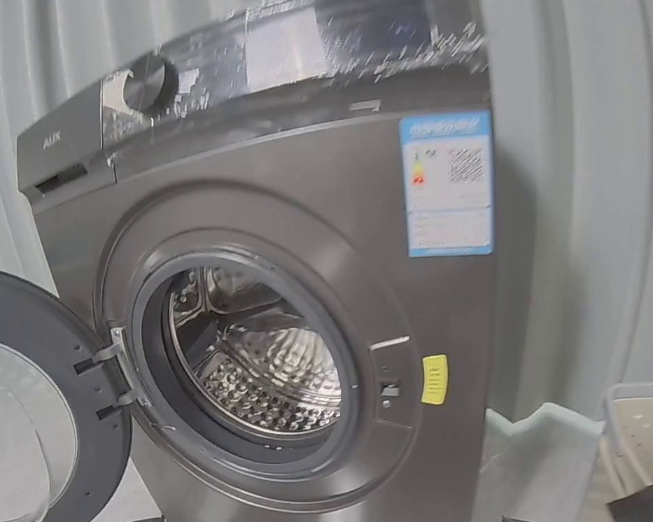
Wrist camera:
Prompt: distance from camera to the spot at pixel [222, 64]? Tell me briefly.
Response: In camera coordinates, the spot at pixel [222, 64] has a depth of 30.5 cm.

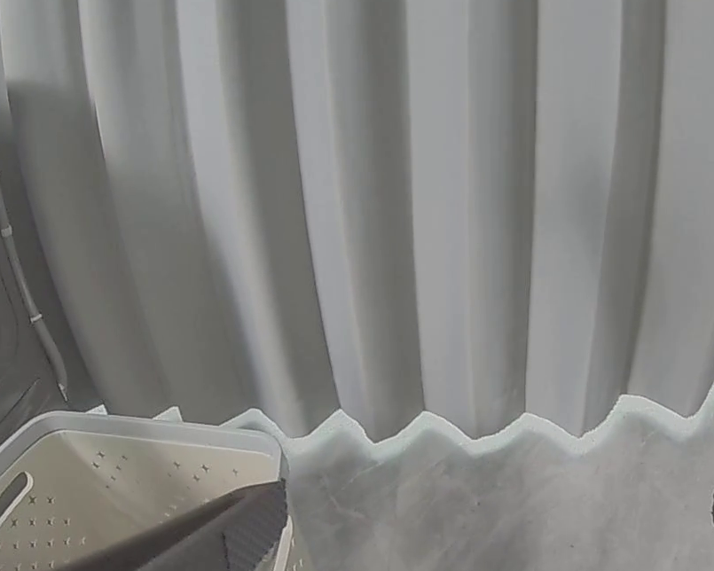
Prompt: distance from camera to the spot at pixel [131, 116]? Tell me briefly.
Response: In camera coordinates, the spot at pixel [131, 116] has a depth of 74.9 cm.

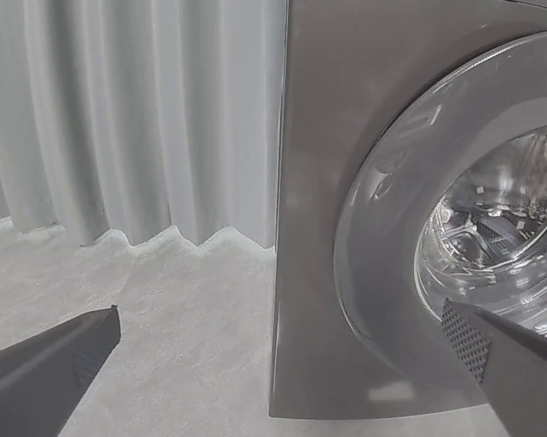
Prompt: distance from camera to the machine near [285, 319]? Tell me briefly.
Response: In camera coordinates, the machine near [285, 319] has a depth of 45.8 cm.

